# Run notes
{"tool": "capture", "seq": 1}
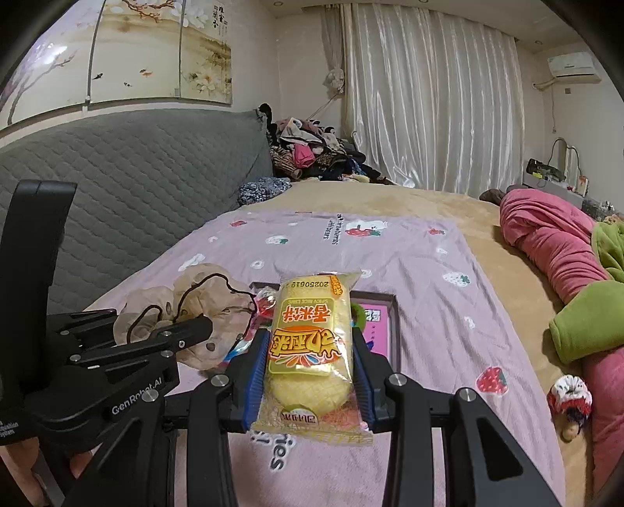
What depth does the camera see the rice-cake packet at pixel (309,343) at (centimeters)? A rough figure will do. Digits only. 10
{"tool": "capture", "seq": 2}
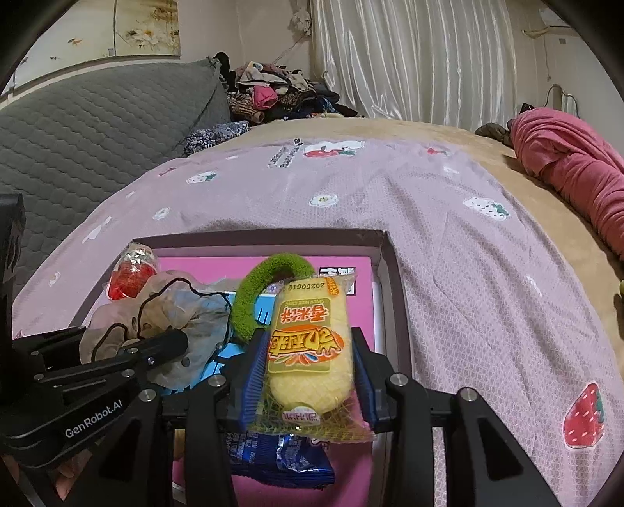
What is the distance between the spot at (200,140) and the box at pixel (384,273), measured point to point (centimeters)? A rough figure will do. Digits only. 107
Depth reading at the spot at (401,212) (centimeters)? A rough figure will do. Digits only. 26
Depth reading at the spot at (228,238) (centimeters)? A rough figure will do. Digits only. 23
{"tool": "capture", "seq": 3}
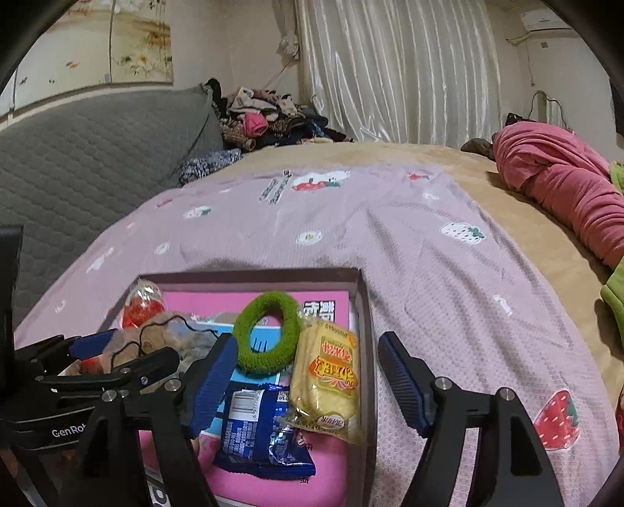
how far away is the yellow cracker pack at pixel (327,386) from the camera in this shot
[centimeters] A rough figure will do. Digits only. 13
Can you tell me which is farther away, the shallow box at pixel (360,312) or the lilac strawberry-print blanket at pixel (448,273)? lilac strawberry-print blanket
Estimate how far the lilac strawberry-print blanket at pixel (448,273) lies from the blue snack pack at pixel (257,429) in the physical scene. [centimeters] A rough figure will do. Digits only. 25
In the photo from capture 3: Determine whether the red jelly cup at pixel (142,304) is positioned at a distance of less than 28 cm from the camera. yes
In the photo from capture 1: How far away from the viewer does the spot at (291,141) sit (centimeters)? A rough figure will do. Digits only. 172
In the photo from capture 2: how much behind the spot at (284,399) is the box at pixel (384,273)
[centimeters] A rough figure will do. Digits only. 10
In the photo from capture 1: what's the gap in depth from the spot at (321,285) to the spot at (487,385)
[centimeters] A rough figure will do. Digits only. 14
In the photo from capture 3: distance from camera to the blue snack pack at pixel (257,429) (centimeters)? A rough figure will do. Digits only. 13
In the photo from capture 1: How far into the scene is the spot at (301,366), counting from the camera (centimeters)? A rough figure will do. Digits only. 9
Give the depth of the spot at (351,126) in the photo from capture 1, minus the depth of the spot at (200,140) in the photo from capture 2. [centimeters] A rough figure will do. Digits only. 126
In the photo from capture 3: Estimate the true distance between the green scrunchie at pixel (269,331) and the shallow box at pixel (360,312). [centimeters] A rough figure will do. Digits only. 9
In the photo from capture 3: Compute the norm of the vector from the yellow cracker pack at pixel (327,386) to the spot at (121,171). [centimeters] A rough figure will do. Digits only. 100
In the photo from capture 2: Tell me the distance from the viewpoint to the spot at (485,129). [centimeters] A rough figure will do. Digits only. 95
